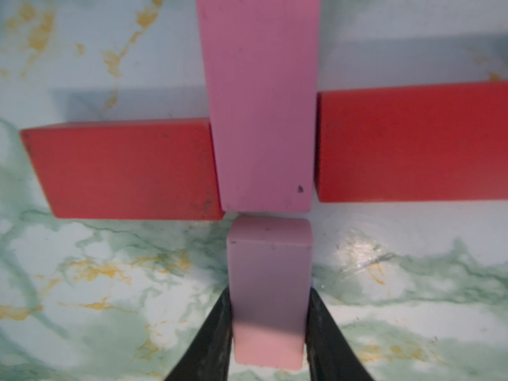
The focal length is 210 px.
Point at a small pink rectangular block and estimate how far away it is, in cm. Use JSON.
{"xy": [269, 243], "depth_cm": 7.2}
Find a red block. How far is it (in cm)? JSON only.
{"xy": [135, 170], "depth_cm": 6.6}
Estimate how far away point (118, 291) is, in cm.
10.4
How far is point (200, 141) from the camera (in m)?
0.06
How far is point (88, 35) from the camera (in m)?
0.07
